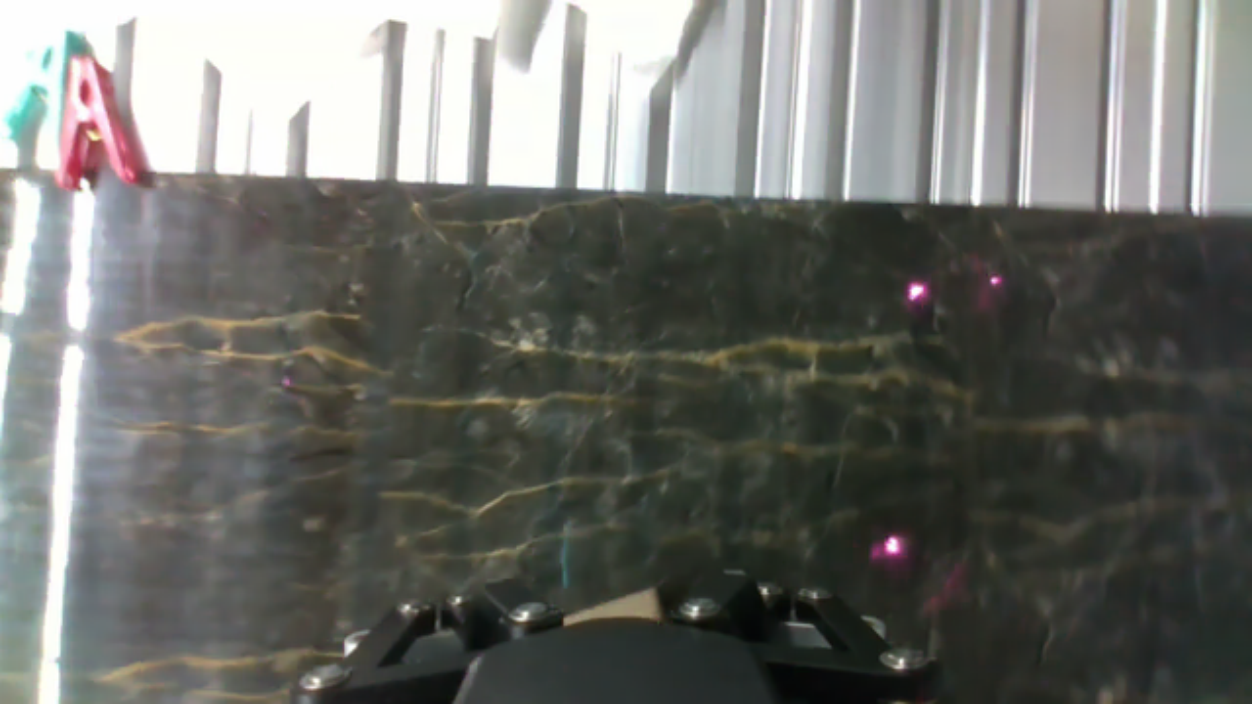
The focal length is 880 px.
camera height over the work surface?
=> 38.5 centimeters.
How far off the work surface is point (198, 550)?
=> 0.0 centimeters.
